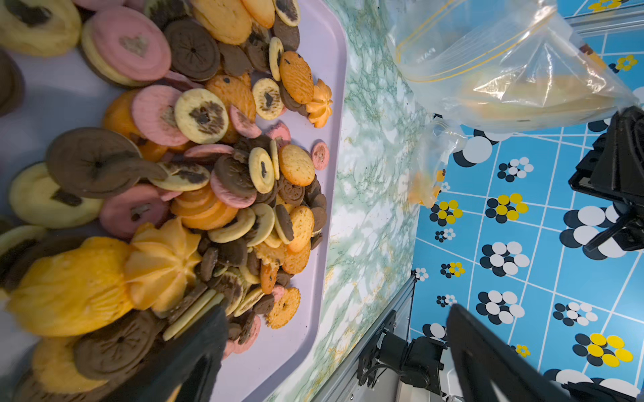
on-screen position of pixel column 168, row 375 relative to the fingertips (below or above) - Below
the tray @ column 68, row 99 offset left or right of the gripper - 12.8 cm left
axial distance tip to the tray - 5.3 cm
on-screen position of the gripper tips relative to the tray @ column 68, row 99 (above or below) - Below
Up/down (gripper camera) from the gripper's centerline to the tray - Up
